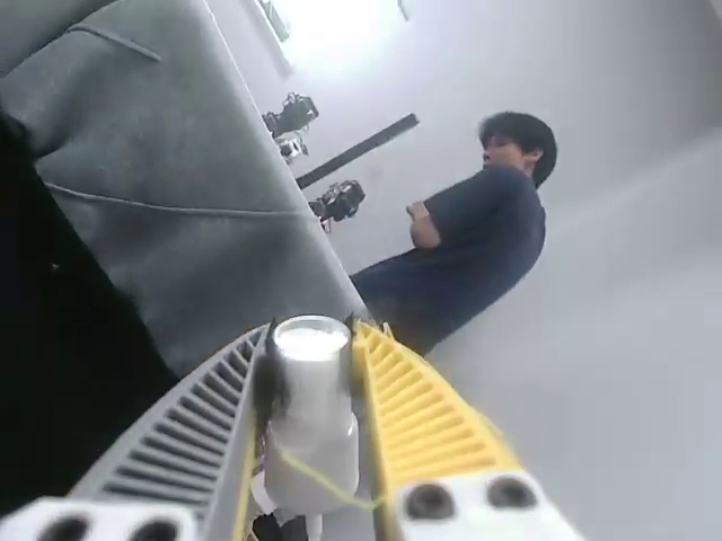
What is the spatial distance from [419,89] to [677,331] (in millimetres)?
1657

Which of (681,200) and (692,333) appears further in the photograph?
(681,200)

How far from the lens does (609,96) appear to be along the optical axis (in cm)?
246.2

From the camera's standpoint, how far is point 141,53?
44.9 centimetres

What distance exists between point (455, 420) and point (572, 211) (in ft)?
8.83

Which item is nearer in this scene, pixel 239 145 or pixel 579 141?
pixel 239 145

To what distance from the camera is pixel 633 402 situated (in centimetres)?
137.4

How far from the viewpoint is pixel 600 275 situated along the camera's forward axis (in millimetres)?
1936

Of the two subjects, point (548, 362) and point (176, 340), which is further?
point (548, 362)

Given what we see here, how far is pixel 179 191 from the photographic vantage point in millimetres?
477

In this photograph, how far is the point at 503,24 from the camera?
2475 millimetres

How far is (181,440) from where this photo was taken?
90mm

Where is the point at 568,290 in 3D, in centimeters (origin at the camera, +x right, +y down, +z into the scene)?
(83.9, 9.7, 195.6)

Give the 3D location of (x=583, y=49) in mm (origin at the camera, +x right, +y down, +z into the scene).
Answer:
(1121, -1022, 2441)

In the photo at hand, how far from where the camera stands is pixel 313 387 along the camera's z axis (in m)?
0.12

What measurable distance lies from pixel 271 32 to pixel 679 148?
2.09m

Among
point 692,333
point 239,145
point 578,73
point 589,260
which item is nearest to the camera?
point 239,145

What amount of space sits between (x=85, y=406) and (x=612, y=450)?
128.4 cm

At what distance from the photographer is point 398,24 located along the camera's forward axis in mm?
2561

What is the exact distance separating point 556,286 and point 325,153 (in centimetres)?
136.1

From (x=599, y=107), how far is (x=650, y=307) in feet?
4.00

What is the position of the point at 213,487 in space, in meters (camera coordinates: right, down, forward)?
(-0.021, 0.035, 0.081)

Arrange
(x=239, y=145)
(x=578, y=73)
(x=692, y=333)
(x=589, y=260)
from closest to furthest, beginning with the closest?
(x=239, y=145) < (x=692, y=333) < (x=589, y=260) < (x=578, y=73)
